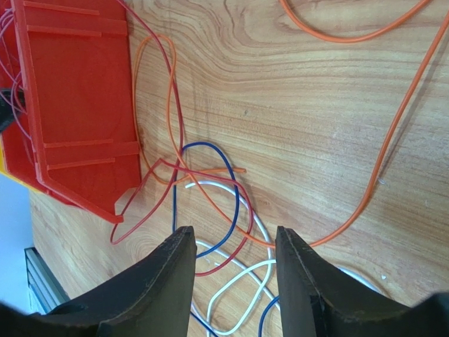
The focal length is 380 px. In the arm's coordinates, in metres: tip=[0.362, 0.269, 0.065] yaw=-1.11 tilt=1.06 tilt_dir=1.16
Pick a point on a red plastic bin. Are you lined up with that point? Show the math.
Red plastic bin: pixel (65, 38)
Spot straight below the gripper: (312, 217)
Error right in the image ≈ -0.170 m
Error up in the image ≈ 0.106 m
Image right, in the arm's axes = (cos(yaw), sin(yaw)) = (cos(-1.11), sin(-1.11)) = (0.445, -0.896)
Image up, in the arm's axes = (-sin(yaw), cos(yaw)) = (0.896, 0.445)
Move = error right * image right + error up * image up = -0.170 * (0.445, -0.896) + 0.106 * (0.896, 0.445) = (0.019, 0.199) m
Goal = tip + move = (0.362, 0.269) + (0.019, 0.199) = (0.381, 0.468) m
Distance to move = sqrt(0.019^2 + 0.199^2) = 0.200 m
Lined up (within 0.02 m)? 0.200 >= 0.02, so no
